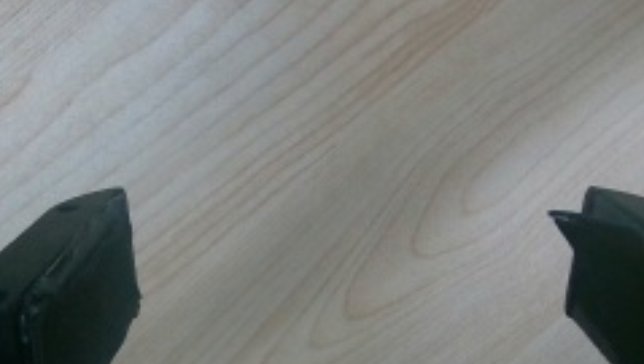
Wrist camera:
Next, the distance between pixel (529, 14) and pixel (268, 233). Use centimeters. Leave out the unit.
11.8

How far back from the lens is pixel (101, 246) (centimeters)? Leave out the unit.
8.7

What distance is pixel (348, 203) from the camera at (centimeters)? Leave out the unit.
20.1

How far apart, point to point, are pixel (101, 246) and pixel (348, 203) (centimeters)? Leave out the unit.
12.1

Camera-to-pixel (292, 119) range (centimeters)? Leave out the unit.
20.3

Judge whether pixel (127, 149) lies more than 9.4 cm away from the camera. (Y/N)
Y.

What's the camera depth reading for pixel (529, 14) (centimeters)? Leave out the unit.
20.9

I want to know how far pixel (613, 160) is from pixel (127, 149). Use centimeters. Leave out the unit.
16.7

